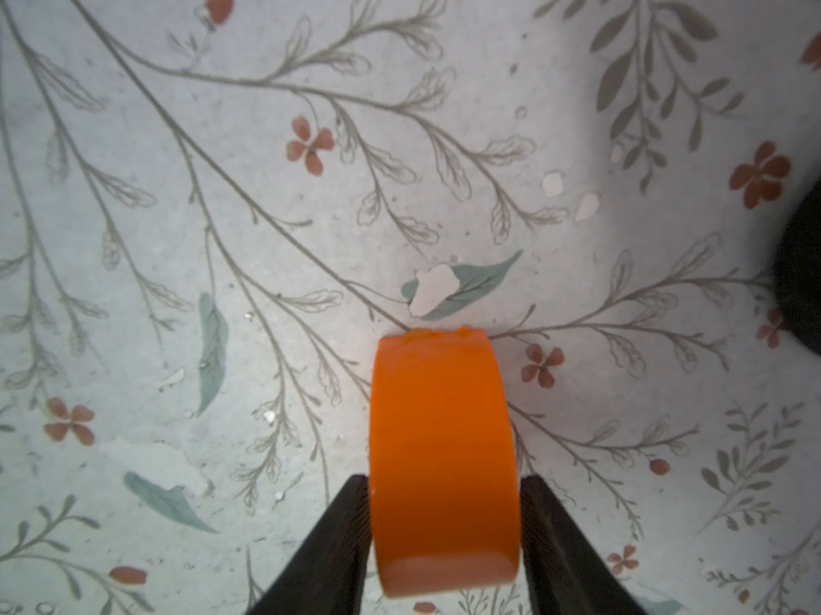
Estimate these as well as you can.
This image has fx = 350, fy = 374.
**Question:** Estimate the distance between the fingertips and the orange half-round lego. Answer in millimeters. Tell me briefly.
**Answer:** About 28 millimetres straight-line.

